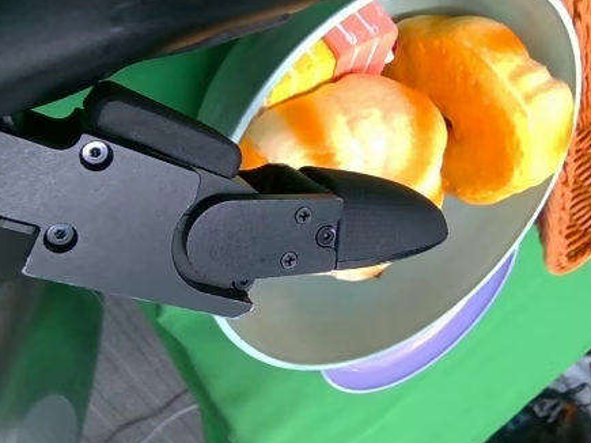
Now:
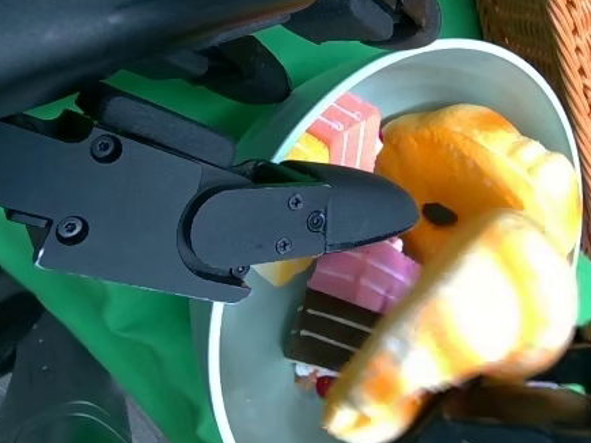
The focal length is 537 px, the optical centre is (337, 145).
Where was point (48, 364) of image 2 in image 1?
hidden
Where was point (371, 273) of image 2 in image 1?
hidden
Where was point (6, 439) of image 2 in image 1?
out of view
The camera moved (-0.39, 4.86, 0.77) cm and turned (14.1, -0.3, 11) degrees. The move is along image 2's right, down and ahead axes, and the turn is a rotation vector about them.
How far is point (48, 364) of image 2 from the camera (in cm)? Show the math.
Match in image 1: hidden, so can't triangulate
Depth ~ 46.0 cm
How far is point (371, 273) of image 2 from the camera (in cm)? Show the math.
Match in image 1: hidden, so can't triangulate
Depth ~ 24.4 cm
